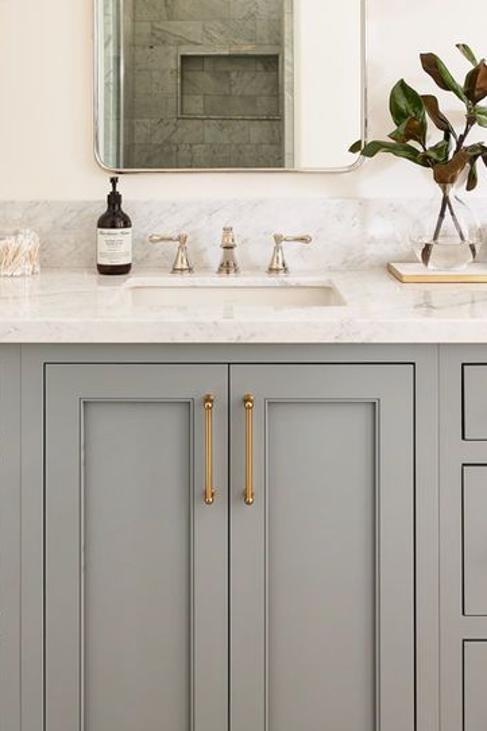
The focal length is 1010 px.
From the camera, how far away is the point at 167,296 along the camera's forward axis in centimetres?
218

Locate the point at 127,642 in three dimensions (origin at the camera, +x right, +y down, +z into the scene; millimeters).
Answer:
(-192, 456, 1723)

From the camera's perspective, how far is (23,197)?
7.45 feet

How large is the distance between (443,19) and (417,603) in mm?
1278

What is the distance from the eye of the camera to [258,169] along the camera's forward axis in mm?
2242

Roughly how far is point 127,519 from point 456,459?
1.81ft

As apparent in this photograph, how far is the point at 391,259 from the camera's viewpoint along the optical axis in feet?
7.51

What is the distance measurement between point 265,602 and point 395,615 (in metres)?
0.22

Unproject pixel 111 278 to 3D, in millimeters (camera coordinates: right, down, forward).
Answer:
(-284, -187, 2164)

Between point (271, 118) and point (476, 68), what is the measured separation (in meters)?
0.45

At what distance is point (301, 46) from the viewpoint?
2.20 meters

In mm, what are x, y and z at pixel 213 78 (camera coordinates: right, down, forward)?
(-66, -635, 2202)

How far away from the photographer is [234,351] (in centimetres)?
165

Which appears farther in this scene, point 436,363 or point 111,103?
point 111,103

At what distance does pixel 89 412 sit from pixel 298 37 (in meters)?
1.03

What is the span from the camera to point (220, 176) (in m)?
2.27

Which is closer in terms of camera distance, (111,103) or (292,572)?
(292,572)

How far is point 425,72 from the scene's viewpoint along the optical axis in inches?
85.6

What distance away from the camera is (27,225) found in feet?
7.45

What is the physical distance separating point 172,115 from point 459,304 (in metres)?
0.82

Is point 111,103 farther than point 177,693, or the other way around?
point 111,103
